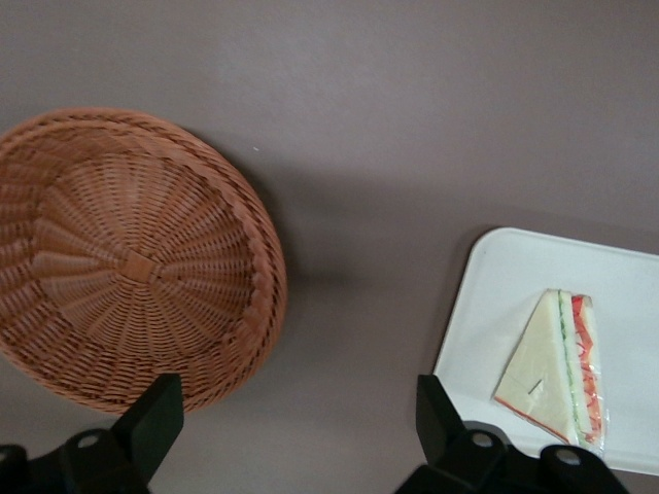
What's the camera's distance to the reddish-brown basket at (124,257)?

0.393 metres

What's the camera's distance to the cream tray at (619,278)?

0.413 metres

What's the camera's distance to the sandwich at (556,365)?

0.378 metres

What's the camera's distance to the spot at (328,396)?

0.458 metres

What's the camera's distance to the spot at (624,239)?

0.402 metres

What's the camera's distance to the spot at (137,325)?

0.413 metres

